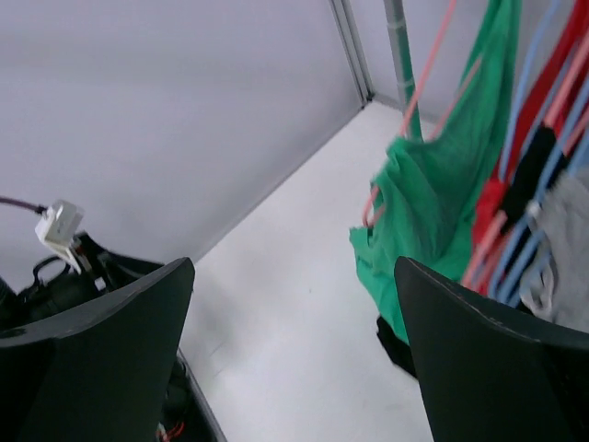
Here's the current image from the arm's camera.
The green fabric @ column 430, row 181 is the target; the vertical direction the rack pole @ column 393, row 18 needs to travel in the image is down.
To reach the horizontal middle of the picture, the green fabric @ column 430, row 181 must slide left.
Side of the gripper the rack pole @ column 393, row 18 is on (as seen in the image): right
